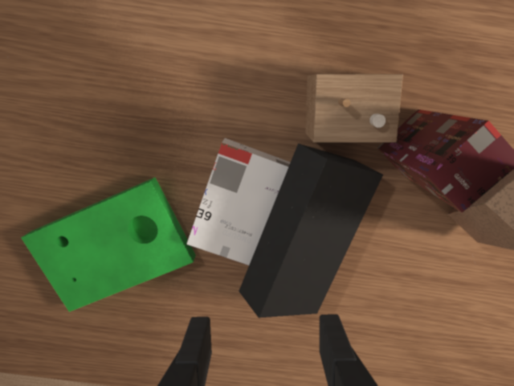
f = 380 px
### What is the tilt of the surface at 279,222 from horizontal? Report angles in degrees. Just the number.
58

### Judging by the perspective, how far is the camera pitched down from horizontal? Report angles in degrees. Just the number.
74

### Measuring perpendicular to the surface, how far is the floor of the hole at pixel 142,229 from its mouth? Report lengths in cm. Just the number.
1.7

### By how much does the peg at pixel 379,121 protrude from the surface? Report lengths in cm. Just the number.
1.0

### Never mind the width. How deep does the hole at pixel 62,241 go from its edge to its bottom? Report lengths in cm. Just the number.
1.8

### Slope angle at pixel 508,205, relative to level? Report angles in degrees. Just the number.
29

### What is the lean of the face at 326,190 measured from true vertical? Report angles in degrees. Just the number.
58

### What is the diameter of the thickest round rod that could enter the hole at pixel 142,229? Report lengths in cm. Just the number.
3.4

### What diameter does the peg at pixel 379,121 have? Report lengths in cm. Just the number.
1.1

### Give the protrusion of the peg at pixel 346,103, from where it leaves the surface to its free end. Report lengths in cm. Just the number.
2.1

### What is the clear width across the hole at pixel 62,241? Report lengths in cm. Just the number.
1.4

